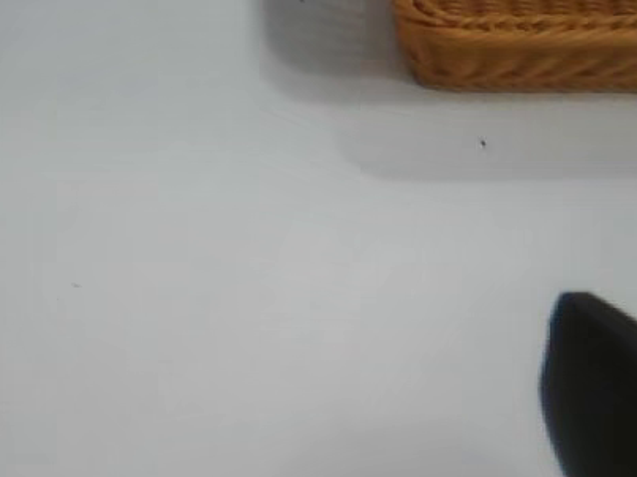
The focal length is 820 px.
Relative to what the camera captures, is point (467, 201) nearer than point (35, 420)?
No

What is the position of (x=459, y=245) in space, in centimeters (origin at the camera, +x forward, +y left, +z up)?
(39.1, -6.6, -0.3)

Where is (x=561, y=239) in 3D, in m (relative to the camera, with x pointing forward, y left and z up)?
(0.400, -0.116, 0.000)

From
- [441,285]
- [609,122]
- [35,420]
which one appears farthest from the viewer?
[609,122]

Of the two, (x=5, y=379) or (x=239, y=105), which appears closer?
(x=5, y=379)

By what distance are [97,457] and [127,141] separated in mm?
154

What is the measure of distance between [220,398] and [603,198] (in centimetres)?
21.4

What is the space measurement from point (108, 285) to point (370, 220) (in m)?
0.126

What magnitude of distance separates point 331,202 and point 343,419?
4.13 inches

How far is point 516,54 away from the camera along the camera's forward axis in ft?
1.282

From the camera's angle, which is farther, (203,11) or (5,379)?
(203,11)

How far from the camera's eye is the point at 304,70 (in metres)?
0.437

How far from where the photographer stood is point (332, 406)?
13.51 inches

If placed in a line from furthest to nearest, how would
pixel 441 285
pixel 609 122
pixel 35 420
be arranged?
pixel 609 122, pixel 441 285, pixel 35 420

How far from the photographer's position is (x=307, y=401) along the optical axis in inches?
13.50

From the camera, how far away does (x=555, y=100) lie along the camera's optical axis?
444 mm

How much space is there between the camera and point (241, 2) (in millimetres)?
460

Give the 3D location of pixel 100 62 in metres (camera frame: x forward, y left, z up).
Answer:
(0.421, 0.116, 0.093)

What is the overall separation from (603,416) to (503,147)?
325 mm

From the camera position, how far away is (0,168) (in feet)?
1.252

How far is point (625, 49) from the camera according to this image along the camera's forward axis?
0.389 m

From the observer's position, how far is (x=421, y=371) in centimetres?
35.6

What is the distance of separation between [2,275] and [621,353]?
0.999ft
